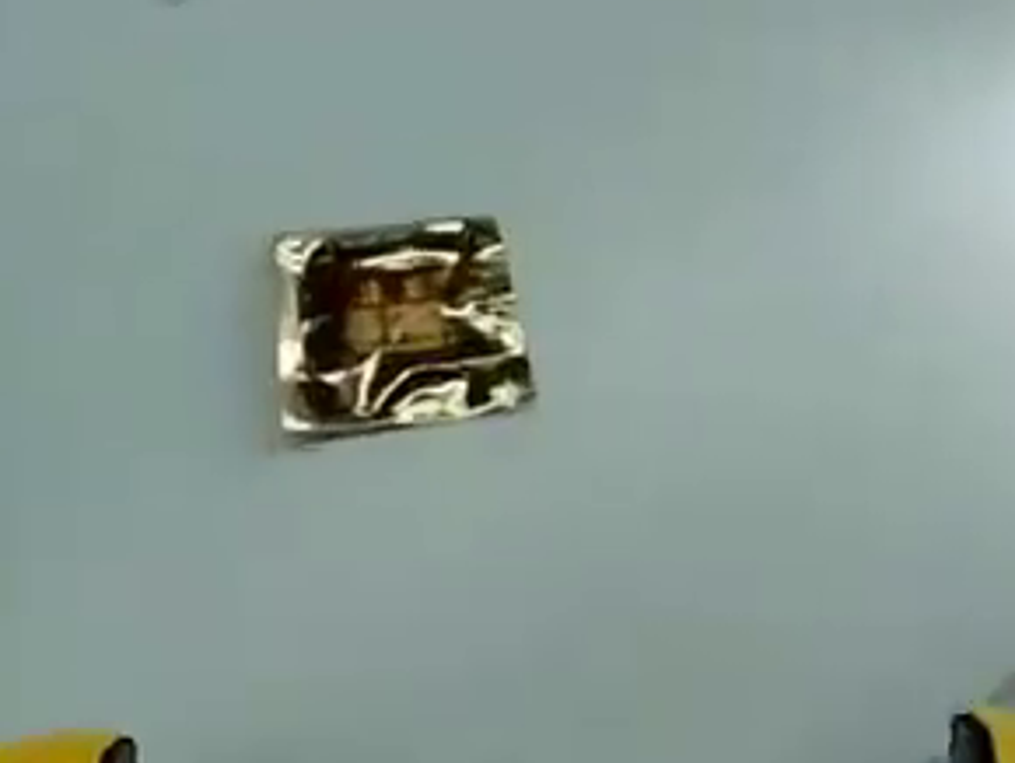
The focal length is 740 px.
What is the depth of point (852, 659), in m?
0.164
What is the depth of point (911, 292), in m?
0.227
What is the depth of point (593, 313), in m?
0.202
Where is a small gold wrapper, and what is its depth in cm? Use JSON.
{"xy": [397, 337], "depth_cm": 18.8}
